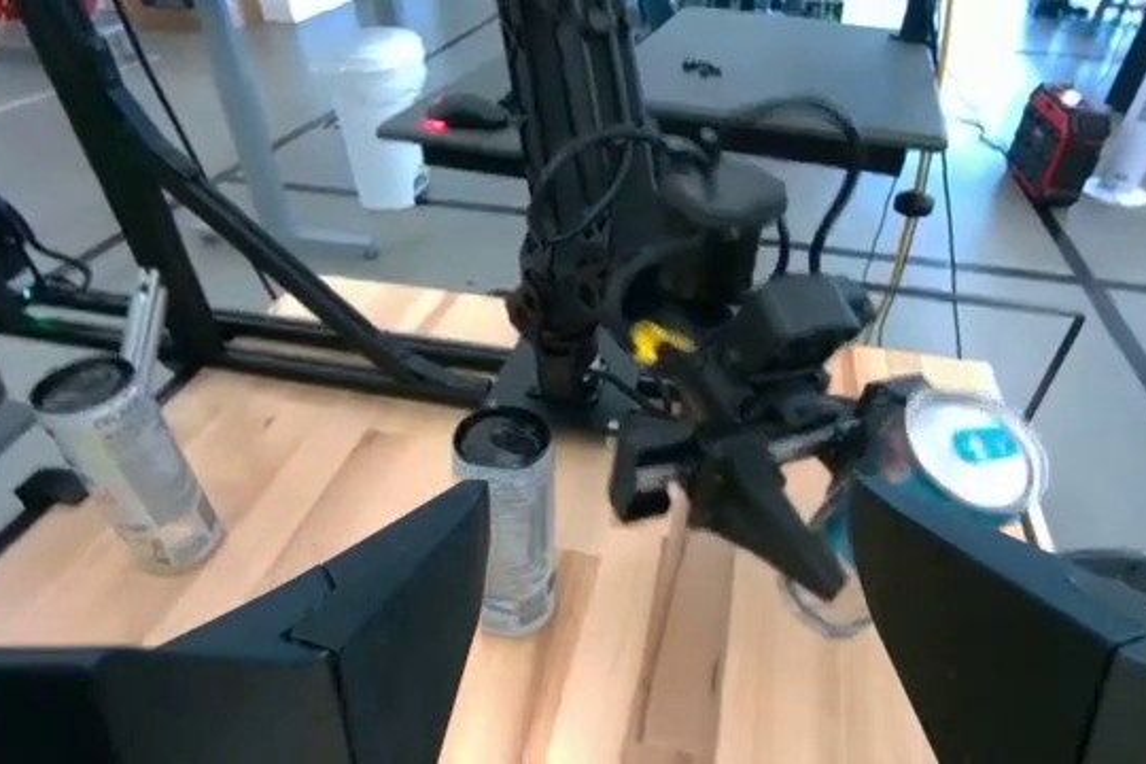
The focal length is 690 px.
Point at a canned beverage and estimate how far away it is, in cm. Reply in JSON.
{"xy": [96, 410], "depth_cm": 39.6}
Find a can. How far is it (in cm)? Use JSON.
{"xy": [953, 448], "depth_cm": 23.9}
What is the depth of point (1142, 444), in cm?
185.0
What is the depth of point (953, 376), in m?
0.679
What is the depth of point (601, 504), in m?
0.548
